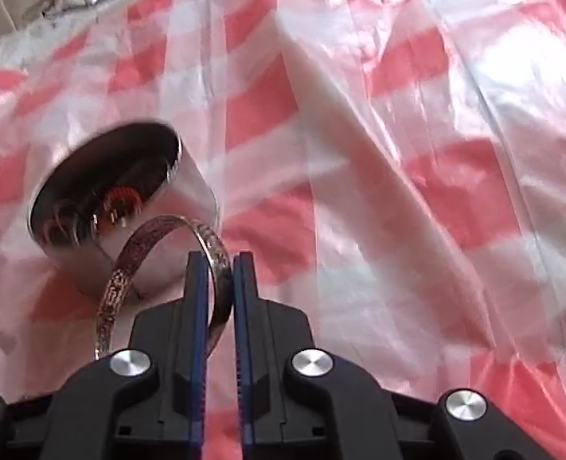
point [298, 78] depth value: 11 in
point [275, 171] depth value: 10 in
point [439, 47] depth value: 11 in
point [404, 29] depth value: 12 in
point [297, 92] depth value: 11 in
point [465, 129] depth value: 9 in
